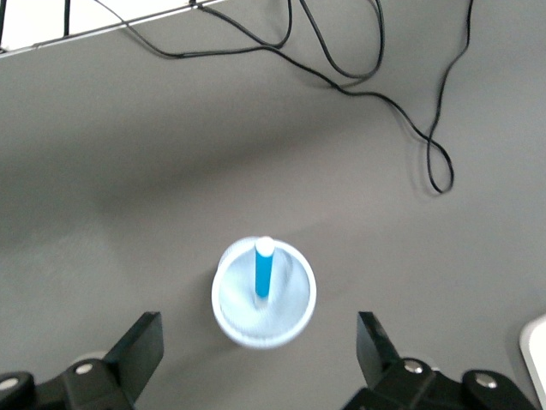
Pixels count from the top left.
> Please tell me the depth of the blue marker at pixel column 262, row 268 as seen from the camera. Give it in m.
0.286 m
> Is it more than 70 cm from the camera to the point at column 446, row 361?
nope
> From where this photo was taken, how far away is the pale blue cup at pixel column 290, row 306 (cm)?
32.8 cm
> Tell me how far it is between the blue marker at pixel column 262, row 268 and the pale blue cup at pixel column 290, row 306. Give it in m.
0.067 m
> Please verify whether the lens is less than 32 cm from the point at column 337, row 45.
nope
